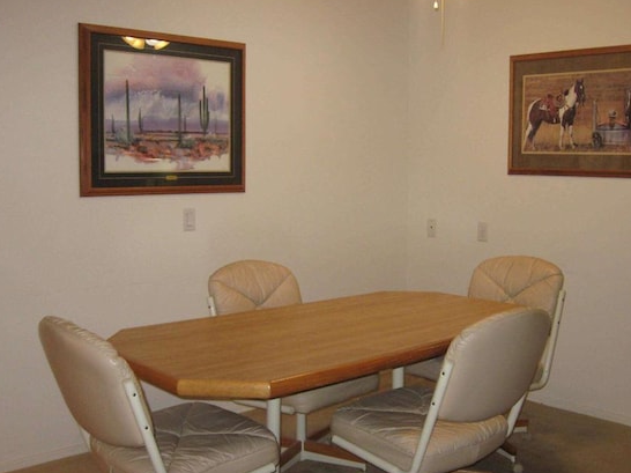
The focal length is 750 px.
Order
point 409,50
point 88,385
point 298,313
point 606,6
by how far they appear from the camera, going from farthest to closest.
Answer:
point 409,50
point 606,6
point 298,313
point 88,385

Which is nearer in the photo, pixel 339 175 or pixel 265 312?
pixel 265 312

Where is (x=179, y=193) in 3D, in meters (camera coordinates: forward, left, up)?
(3.98, 0.72, 0.23)

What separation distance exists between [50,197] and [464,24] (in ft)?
9.40

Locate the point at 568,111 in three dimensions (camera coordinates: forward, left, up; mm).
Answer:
(4424, -1493, 738)

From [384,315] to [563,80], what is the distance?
2.06m

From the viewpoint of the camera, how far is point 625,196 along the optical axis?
4164 millimetres

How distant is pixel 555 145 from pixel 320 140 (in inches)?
55.9

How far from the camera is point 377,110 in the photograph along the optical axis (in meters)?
5.04

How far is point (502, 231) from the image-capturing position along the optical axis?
475cm

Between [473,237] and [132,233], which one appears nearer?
[132,233]

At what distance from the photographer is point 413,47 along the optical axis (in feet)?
17.0

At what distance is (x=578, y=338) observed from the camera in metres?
4.39

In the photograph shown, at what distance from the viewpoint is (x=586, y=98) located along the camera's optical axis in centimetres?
433

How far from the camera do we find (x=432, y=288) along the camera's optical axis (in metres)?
5.17

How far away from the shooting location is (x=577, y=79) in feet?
14.3

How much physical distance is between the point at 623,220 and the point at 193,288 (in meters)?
2.42

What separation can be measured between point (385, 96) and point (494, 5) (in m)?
0.90

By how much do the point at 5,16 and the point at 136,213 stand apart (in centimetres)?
109

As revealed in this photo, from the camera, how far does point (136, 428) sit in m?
2.20

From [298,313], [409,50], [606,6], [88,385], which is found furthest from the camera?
[409,50]

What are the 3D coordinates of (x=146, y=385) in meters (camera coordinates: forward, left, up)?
(3.90, 0.89, -0.78)

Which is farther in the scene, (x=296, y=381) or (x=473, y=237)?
(x=473, y=237)
